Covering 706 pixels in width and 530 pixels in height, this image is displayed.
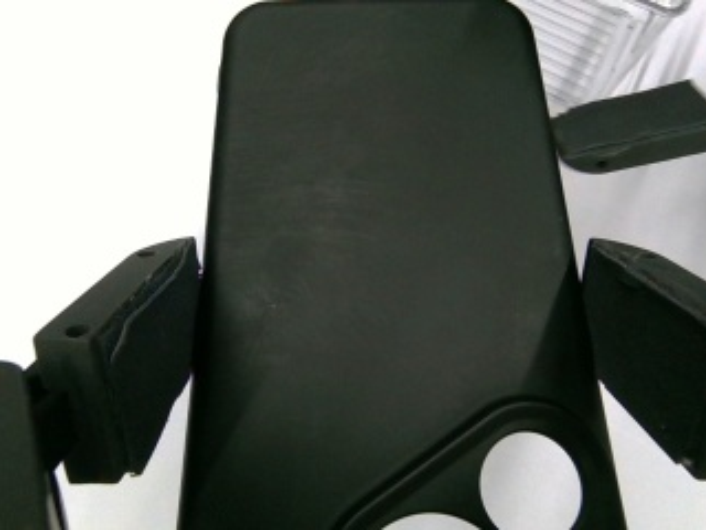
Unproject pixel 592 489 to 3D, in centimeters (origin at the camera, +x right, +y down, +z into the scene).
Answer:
(3.9, 3.6, 7.7)

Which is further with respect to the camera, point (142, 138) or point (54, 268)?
point (142, 138)

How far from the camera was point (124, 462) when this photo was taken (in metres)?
0.07

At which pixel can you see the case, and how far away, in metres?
[378,241], 0.088 metres

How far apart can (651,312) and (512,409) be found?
0.03 metres

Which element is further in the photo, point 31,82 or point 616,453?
point 31,82

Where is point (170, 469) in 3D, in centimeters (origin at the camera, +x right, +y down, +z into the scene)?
(-7.8, 8.7, 20.4)

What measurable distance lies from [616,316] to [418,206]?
39mm

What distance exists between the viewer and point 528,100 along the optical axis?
3.91 inches

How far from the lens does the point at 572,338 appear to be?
0.08m

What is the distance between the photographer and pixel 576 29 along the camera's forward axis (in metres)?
0.30

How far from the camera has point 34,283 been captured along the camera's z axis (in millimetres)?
231

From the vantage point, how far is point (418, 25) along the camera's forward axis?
105 millimetres

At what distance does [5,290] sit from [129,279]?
0.660 ft

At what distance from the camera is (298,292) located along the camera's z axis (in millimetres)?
85

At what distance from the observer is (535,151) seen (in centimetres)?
9.5

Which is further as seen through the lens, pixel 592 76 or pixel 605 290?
pixel 592 76

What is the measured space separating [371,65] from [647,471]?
0.22 meters
